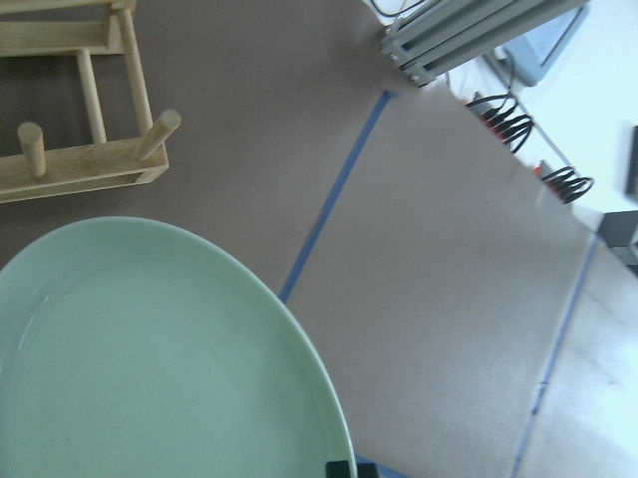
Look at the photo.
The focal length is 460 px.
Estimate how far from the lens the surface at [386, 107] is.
approximately 49 centimetres

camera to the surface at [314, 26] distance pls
approximately 45 centimetres

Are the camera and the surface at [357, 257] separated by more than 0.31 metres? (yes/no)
yes

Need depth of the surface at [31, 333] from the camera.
approximately 20 centimetres

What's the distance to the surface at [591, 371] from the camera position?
approximately 65 centimetres

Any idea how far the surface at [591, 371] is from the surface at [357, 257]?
approximately 42 centimetres

